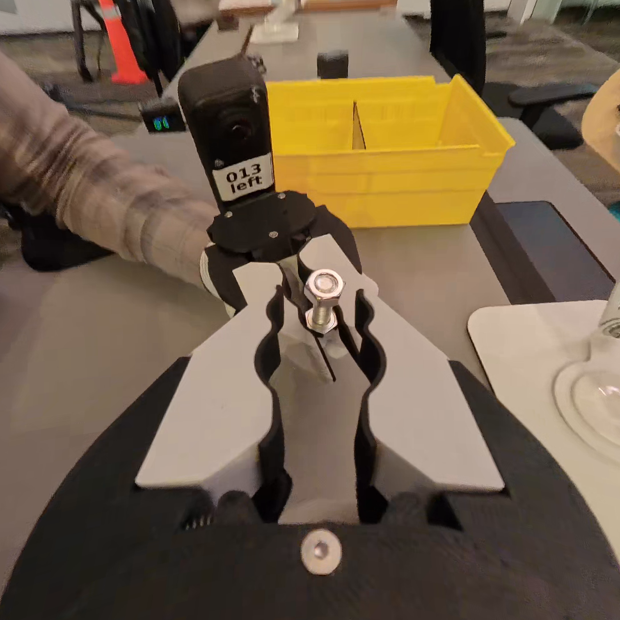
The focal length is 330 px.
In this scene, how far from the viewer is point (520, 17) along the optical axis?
383.7cm

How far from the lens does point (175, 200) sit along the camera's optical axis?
0.345 m

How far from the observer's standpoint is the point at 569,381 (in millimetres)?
263

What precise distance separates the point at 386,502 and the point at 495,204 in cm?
40.6

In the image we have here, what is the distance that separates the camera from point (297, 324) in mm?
172

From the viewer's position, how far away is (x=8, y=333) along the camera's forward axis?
341 mm

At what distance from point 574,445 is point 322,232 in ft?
0.793

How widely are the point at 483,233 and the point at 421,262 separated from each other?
10.0 centimetres

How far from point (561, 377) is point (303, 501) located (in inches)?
9.11

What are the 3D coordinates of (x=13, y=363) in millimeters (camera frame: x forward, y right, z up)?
(317, -275, -51)

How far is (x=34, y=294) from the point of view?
37.6 cm

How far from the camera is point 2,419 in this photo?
0.921ft

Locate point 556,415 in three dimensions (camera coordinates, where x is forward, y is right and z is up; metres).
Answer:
(0.249, 0.195, -0.083)

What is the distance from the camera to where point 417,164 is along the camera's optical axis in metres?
0.351

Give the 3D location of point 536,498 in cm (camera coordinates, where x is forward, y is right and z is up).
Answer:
(5.8, 4.2, -3.5)

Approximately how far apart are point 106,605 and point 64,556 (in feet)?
0.047

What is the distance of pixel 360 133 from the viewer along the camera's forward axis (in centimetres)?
44.0
